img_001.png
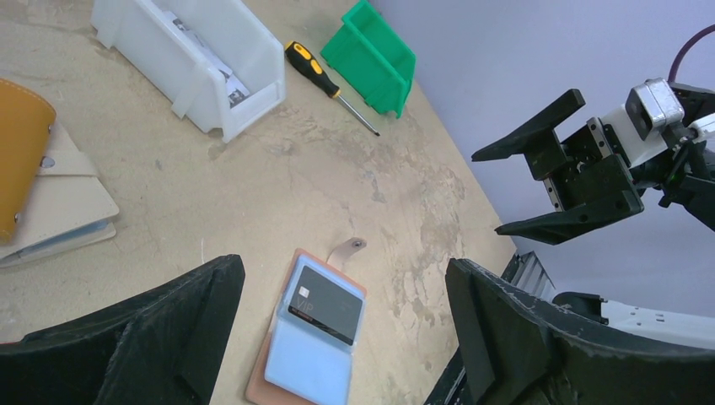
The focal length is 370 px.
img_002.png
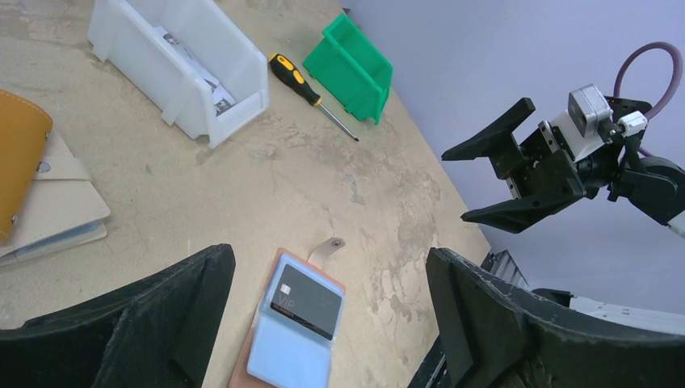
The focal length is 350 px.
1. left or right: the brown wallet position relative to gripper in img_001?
left
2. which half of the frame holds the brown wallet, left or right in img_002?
left
